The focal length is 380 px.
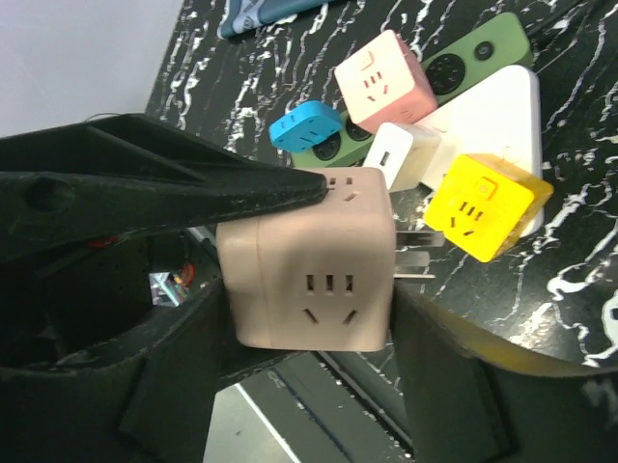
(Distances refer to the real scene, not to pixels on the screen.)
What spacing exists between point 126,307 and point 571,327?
1.075 ft

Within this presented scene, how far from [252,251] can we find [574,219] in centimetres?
29.8

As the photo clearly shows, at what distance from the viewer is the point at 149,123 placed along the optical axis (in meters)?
0.140

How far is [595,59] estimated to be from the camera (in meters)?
0.299

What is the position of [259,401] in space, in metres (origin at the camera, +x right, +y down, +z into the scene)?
(-0.071, 0.219, 0.496)

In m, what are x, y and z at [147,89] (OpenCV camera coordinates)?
(-0.300, -0.265, 0.679)

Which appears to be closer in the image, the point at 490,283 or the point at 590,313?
the point at 590,313

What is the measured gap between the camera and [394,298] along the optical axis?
13.6cm

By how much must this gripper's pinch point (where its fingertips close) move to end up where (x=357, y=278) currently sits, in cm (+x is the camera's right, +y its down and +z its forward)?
(1.6, -0.6, -2.8)

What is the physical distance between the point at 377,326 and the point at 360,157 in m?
0.306

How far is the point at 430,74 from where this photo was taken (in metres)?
0.345

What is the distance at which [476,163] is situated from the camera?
0.261 meters

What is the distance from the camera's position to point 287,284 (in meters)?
0.124

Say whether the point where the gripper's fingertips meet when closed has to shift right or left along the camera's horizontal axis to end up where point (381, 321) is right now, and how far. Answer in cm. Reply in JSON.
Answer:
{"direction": "right", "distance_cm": 2.5}

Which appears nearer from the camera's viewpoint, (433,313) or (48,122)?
(433,313)

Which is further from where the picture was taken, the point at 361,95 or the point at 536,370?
the point at 361,95

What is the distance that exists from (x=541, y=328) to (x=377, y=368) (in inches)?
6.51

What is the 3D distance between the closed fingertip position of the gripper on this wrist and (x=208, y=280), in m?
0.438

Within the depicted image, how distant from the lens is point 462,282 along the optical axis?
0.356 metres

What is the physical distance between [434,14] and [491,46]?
0.090 metres

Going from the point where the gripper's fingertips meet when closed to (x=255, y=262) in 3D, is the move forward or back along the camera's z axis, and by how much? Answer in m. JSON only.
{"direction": "back", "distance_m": 0.028}

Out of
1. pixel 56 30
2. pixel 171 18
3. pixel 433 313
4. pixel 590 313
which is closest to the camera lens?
pixel 433 313

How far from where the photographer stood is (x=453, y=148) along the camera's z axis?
32.5cm

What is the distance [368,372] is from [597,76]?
34.3 cm

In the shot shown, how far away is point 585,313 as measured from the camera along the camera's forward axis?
30.0 centimetres

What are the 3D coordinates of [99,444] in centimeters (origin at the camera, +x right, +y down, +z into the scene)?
(-3.5, 3.4, 6.2)

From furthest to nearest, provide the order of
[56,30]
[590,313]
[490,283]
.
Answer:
[56,30], [490,283], [590,313]
